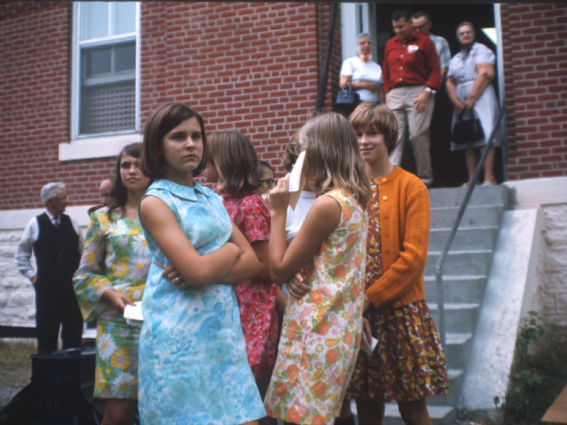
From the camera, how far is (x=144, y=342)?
2334 mm

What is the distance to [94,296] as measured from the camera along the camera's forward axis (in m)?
3.18

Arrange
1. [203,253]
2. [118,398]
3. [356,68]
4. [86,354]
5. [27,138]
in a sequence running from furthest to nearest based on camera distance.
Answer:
[27,138] > [356,68] > [86,354] > [118,398] > [203,253]

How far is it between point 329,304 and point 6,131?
8.38m

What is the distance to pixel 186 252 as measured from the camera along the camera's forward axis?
7.43 ft

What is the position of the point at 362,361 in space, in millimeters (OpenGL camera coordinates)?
(400, -758, -3250)

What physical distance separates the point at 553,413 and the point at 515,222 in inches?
95.1

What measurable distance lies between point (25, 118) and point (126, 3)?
2278 millimetres

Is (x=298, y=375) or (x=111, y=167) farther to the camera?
(x=111, y=167)

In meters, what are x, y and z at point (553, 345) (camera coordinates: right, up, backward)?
(2.58, -1.27, -6.11)

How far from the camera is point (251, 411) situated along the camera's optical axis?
7.72 ft

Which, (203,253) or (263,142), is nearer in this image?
(203,253)

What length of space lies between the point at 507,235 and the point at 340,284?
4.00 meters

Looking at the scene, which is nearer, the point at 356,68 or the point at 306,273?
the point at 306,273

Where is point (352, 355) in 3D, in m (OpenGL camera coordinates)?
(0.29, -0.60, -2.70)

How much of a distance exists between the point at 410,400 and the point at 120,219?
5.65 ft

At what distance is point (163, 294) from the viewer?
235 cm

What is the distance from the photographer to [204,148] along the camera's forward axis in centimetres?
271

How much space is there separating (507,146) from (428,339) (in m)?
4.42

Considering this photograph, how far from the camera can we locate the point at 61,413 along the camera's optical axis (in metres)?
4.18

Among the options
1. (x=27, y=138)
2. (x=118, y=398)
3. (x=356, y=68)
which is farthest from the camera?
(x=27, y=138)

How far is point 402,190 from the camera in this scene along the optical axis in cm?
329

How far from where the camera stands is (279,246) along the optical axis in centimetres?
276
